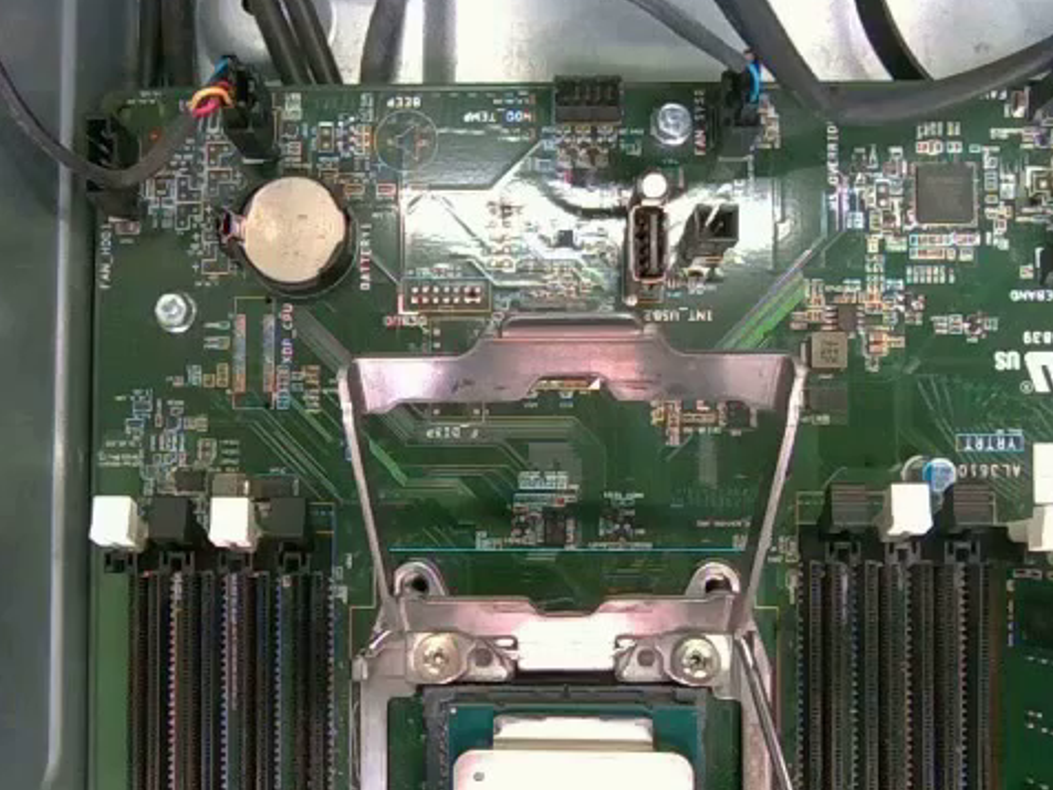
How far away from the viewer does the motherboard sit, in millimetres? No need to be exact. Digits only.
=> 164
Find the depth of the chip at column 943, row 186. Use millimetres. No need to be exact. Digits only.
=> 165
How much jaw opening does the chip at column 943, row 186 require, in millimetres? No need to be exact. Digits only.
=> 11
